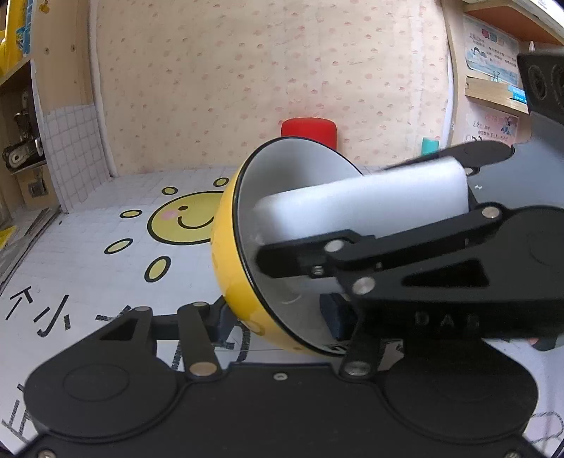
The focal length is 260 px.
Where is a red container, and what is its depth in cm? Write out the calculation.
Pixel: (308, 130)
Opposite edges: (282, 122), (337, 136)
Apparent size = sqrt((337 - 282)**2 + (136 - 122)**2) = 57 px
Physical size ~ 7.7 cm
Depth = focal length * physical size / apparent size = 260 * 7.7 / 57 = 35.1 cm
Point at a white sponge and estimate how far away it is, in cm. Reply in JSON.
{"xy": [363, 204], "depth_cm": 10.4}
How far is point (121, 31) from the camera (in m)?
0.270
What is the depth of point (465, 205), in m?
0.088
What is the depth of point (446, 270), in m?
0.065
